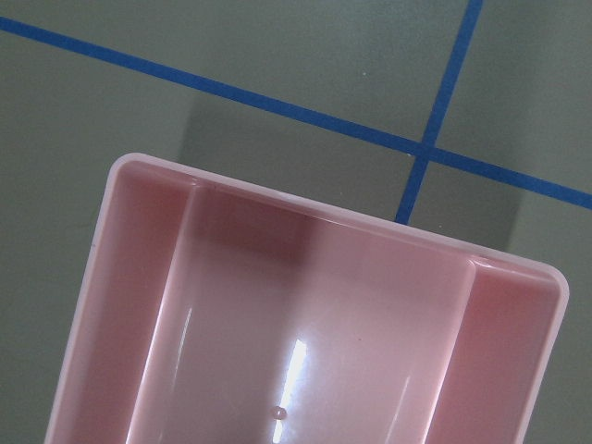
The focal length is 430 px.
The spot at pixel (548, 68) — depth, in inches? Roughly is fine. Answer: Around 12 inches.
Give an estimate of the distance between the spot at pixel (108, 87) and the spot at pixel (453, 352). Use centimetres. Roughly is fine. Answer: Close to 33 centimetres.
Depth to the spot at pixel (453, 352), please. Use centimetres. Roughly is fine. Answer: The depth is 31 centimetres.
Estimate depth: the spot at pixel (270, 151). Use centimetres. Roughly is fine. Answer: 32 centimetres from the camera.
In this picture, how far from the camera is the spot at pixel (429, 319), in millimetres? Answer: It's 314 millimetres away.
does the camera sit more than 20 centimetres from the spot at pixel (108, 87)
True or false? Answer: True
